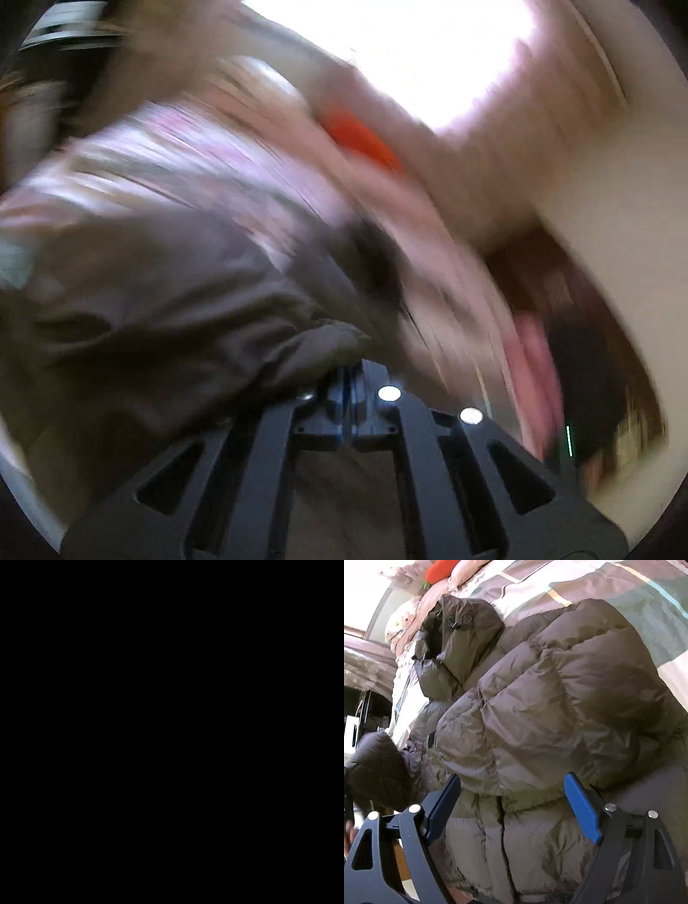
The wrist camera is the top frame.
What's the straight distance from the surface at (536, 193) over to the surface at (418, 96) (cm)? Leave out the unit.

116.6

Could you work out the distance between the surface at (523, 123) and the surface at (532, 187) (cm)? Leave out the unit.

50.5

Distance of the surface at (532, 187) from the lens (cm)? Leave out the unit.

152.7

Is the surface at (536, 193) more distant from the camera than 70 centimetres? (yes/no)

yes

Estimate how far from the lens the surface at (513, 408) is. (Unit: cm) Leave out the unit.

65.9

How much farther off is the surface at (418, 96) than the surface at (522, 420) (cm)? Leave out the unit.

55.5

Say how far the surface at (522, 420) is from the surface at (513, 408). (Unit: cm) Leave out the unit.

6.8

depth of the surface at (523, 123)
(Unit: cm) Leave out the unit.

122.7

